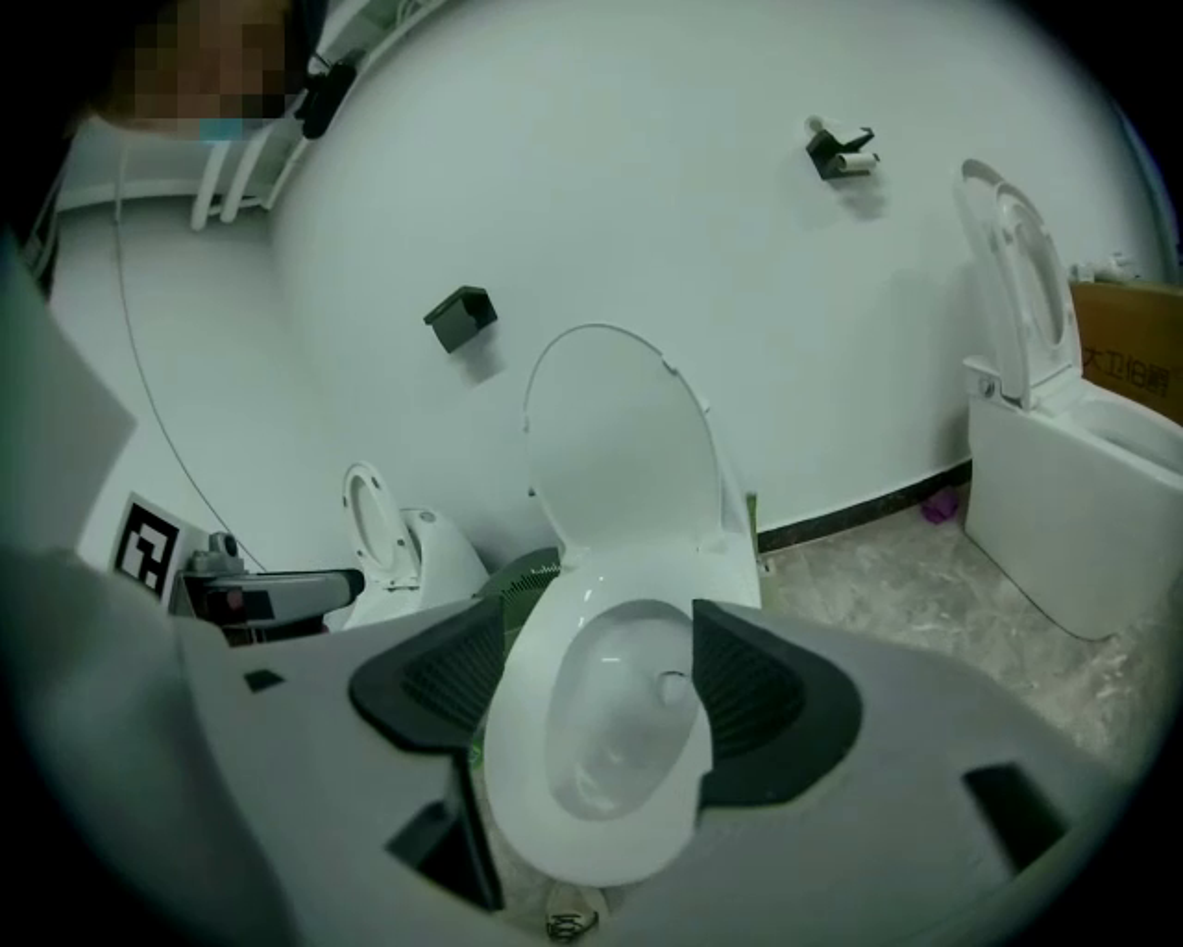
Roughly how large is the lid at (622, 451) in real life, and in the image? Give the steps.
Actual size ≈ 38.7 cm
Endpoints: (610, 326), (632, 541)
Size in the image = √((632 − 610)² + (541 − 326)²) = 216 px
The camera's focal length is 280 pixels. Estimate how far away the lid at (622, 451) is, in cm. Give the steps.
Depth = focal length × actual size / size in the image = 280 × 38.7 / 216 = 50.2 cm
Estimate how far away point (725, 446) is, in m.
0.73
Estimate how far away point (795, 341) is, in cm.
56.7
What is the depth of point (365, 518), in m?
0.78
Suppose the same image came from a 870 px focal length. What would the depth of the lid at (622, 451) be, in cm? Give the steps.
Depth = focal length × actual size / size in the image = 870 × 38.7 / 216 = 155.9 cm
